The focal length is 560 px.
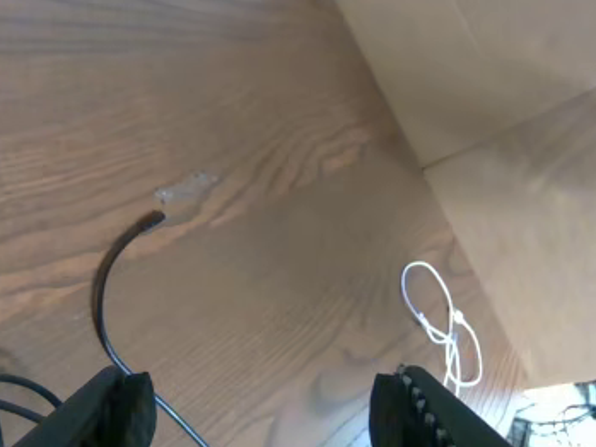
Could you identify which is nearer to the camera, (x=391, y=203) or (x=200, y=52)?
(x=200, y=52)

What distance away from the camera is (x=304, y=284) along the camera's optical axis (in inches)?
23.66

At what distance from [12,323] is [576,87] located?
75.1 centimetres

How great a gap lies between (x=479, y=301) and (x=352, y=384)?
385 millimetres

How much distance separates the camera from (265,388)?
0.508 metres

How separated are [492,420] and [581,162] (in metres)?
0.385

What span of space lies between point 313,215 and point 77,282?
1.027 feet

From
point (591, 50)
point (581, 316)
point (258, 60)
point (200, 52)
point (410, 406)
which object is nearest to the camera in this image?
point (410, 406)

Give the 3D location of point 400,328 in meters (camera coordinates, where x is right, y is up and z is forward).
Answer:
(0.127, -0.131, 0.710)

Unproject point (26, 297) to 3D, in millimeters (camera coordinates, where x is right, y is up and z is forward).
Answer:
(-187, -51, 372)

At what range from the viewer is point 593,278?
0.844m

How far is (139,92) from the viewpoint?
51.7cm

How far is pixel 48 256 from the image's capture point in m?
0.395

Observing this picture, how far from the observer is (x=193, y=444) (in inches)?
17.07

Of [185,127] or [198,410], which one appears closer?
[198,410]

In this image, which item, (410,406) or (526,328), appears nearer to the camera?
(410,406)

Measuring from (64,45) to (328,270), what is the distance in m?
0.362

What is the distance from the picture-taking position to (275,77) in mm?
703

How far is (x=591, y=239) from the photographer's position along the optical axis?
828mm

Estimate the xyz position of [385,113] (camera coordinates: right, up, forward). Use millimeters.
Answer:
(139, 179, 903)

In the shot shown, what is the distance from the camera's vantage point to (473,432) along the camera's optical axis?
0.073 meters

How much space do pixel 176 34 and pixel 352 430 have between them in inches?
17.92

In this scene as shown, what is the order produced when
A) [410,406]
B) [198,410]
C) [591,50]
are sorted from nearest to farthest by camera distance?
[410,406], [198,410], [591,50]
